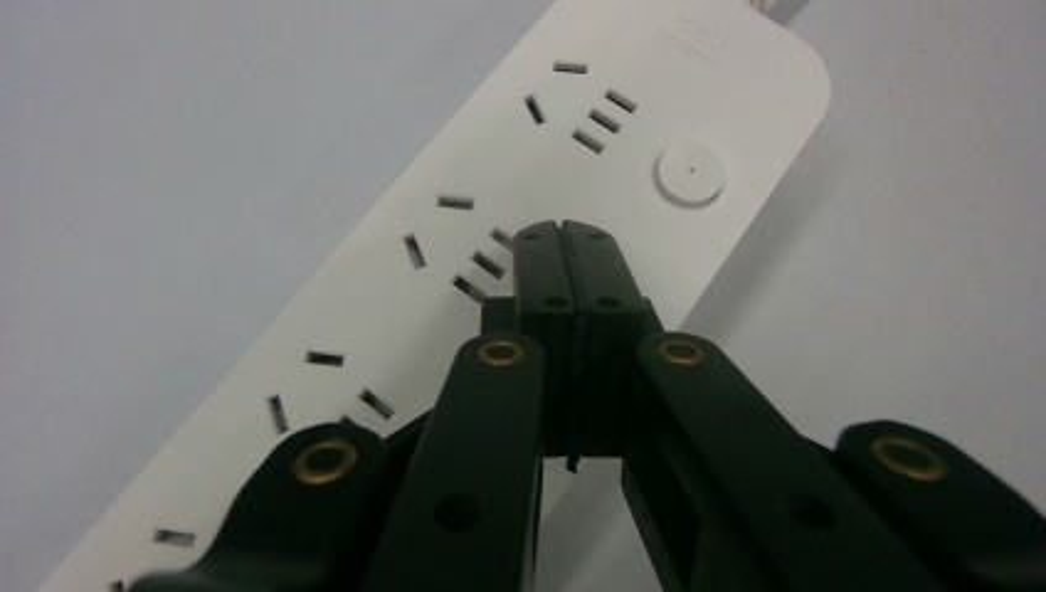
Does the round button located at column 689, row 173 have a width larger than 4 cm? No.
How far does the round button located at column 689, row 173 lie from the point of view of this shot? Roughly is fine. Close to 11 cm.
